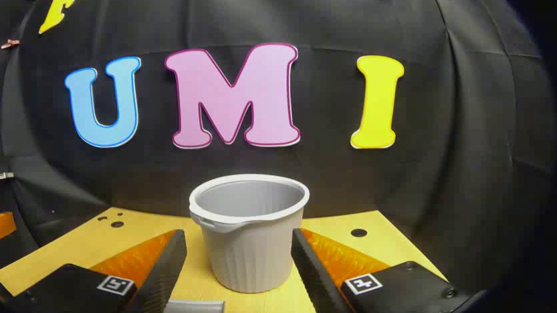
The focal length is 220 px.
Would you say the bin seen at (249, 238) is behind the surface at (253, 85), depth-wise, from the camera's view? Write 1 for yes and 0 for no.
0
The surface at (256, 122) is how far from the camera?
approximately 56 centimeters
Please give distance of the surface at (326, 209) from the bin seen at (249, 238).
approximately 43 centimeters
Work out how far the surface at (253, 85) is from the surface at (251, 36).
approximately 15 centimeters
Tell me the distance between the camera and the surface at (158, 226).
approximately 61 centimeters
